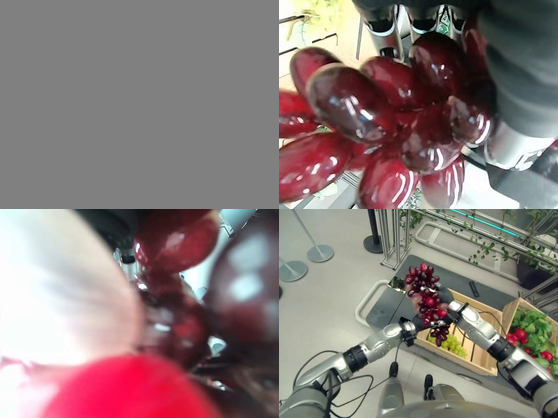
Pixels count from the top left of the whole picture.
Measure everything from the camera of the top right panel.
Operator: is the camera less than 0.73 meters away from pixel (x=289, y=36)
Write 1 for yes and 0 for no.
Robot: 1
Operator: What distance is there between pixel (x=402, y=149) and pixel (x=418, y=68)? Reply in plain English.
Robot: 0.038 meters or so.
Operator: I'd like the distance from the camera to pixel (x=282, y=116). Reply in plain English.
Robot: Depth: 0.101 meters.
Operator: camera to pixel (x=460, y=27) distance pls
Reply in plain English.
Robot: Somewhere near 0.102 meters.
Operator: What's the camera's distance to pixel (x=550, y=201)? Reply in plain English.
Robot: Pixel (x=550, y=201) sits about 0.115 meters away.
Operator: Find out if pixel (x=325, y=51) is farther than 0.2 meters from the camera
Write 1 for yes and 0 for no.
Robot: 0
Operator: Give an estimate of the distance between pixel (x=289, y=36) and pixel (x=282, y=116). Reply in plain English.
Robot: 0.406 meters or so.
